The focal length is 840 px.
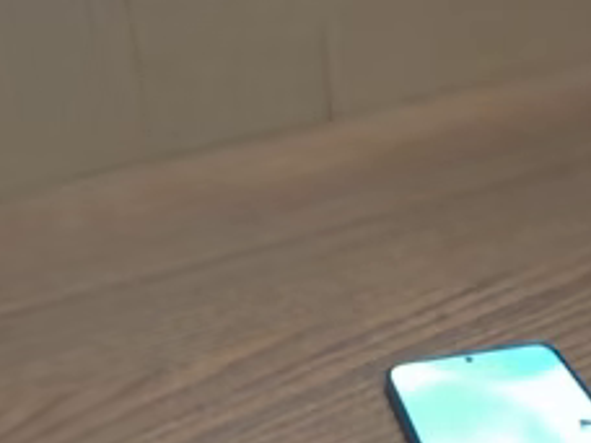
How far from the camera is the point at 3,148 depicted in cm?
57.2

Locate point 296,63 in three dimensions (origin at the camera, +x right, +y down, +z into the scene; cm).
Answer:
(-0.2, -11.7, 64.2)

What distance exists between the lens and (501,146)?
0.605 meters

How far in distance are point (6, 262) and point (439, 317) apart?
0.257m

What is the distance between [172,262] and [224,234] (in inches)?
1.71

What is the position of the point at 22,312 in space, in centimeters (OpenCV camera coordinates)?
(-15.2, 5.0, 45.0)

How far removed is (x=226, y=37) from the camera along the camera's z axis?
61.2 centimetres

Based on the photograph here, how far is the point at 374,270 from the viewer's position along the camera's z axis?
47.2cm

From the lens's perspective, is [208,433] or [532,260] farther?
[532,260]

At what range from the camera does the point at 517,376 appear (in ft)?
1.222

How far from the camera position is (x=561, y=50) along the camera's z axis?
73.3 cm

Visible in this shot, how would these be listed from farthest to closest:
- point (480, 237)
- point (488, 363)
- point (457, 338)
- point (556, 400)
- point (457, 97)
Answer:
point (457, 97)
point (480, 237)
point (457, 338)
point (488, 363)
point (556, 400)

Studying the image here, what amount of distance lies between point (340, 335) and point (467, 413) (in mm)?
83

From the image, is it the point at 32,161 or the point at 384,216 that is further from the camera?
the point at 32,161

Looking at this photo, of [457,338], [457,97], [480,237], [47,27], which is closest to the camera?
[457,338]

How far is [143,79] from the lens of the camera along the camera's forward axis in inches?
23.51

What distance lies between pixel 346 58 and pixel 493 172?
15.5 cm

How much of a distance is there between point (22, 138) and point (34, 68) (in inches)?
1.97

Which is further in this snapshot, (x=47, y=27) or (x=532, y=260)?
(x=47, y=27)

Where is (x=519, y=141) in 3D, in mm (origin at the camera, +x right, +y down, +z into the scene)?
(149, -54, 611)

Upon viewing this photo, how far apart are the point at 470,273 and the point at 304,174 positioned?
0.527ft

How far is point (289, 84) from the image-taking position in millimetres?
645

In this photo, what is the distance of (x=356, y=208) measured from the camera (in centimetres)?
53.6
